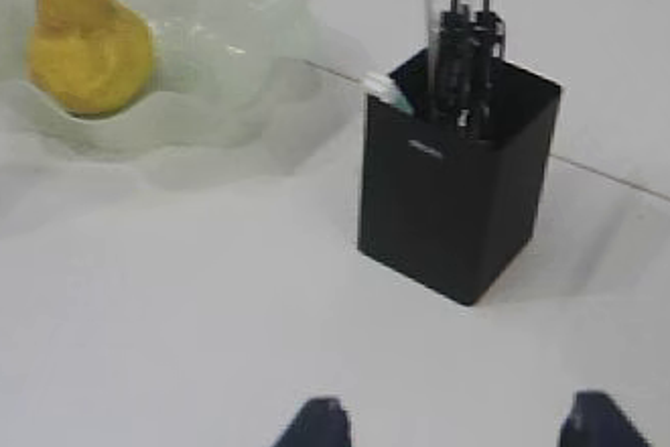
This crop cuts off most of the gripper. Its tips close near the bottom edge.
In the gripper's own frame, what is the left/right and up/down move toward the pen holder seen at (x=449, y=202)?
Right 0.6 cm / down 11.9 cm
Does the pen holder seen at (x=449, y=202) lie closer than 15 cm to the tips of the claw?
No
